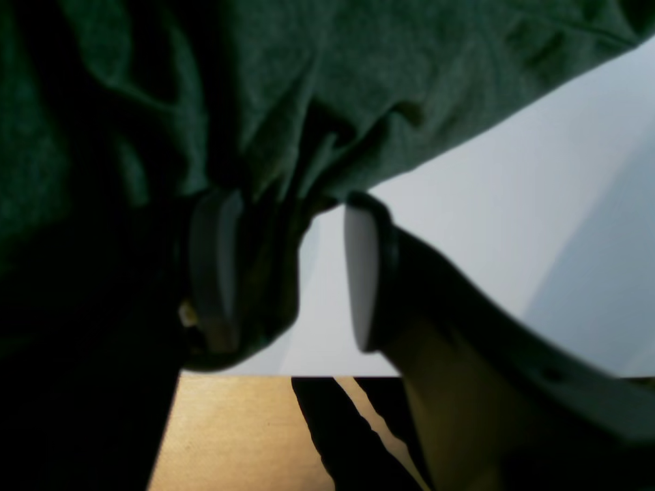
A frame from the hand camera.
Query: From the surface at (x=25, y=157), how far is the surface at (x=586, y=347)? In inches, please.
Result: roughly 12.3 in
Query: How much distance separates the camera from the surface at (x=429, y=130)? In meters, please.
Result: roughly 0.127 m
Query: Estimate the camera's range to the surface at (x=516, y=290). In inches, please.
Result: roughly 7.9 in
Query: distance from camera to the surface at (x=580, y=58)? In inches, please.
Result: roughly 5.5 in
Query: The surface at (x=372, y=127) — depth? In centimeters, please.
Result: roughly 12.2 cm
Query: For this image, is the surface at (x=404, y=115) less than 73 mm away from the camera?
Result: no
